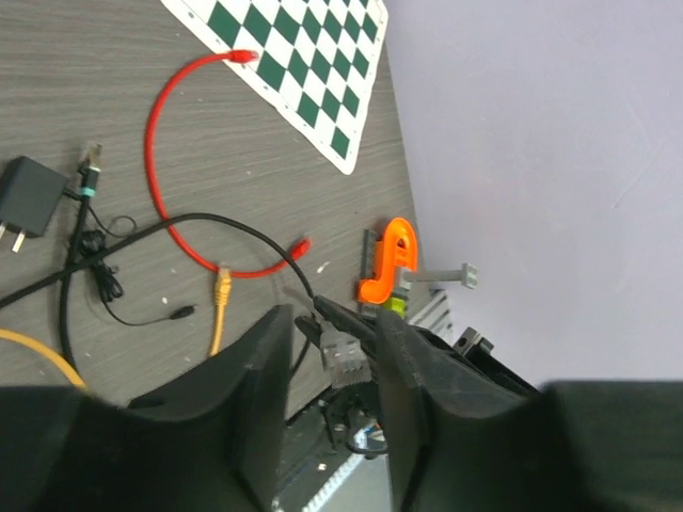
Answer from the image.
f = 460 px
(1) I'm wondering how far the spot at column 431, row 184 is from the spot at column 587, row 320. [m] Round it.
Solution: roughly 0.35 metres
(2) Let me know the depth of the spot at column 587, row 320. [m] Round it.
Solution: roughly 0.77 metres
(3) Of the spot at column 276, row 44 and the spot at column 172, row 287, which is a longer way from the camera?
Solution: the spot at column 276, row 44
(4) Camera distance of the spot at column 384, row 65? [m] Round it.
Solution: roughly 0.77 metres
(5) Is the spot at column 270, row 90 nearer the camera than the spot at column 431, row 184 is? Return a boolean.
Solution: true
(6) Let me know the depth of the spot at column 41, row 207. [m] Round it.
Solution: roughly 0.33 metres
